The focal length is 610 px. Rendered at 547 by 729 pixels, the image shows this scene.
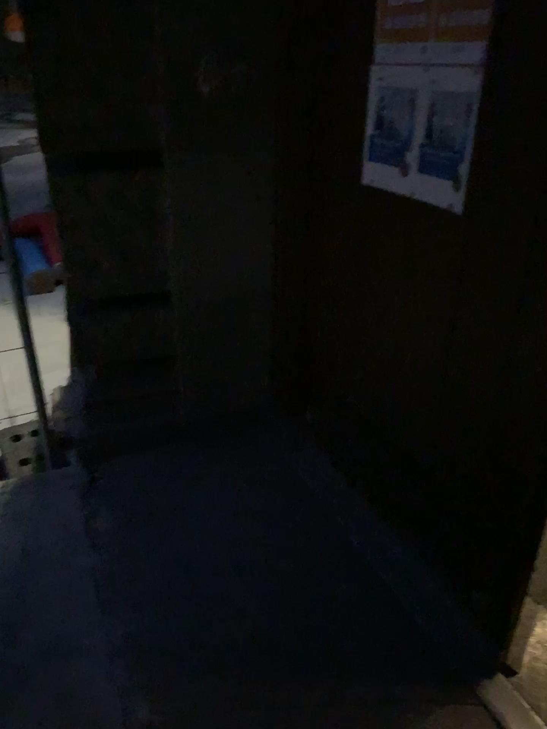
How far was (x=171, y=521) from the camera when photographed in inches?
82.4

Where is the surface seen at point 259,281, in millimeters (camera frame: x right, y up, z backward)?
(-50, 286, -2318)

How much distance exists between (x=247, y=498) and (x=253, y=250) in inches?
35.9

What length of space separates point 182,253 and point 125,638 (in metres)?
1.26

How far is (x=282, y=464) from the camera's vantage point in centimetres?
239

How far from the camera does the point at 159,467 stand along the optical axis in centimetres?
237

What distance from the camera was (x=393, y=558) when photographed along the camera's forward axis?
75.2 inches

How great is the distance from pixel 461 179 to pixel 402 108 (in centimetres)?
31

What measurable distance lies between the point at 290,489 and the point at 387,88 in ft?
4.55

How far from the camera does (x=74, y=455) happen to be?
7.95 feet

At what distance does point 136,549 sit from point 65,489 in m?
0.46

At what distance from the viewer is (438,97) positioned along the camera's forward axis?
1.41 meters

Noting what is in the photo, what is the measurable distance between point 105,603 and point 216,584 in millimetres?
329

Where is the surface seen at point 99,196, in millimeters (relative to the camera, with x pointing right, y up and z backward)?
(-590, 547, -2068)

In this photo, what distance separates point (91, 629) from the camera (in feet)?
5.58

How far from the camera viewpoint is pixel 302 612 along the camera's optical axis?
174cm

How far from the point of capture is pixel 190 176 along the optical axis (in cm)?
206

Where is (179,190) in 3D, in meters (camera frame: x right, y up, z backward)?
(-0.32, 0.57, -2.08)
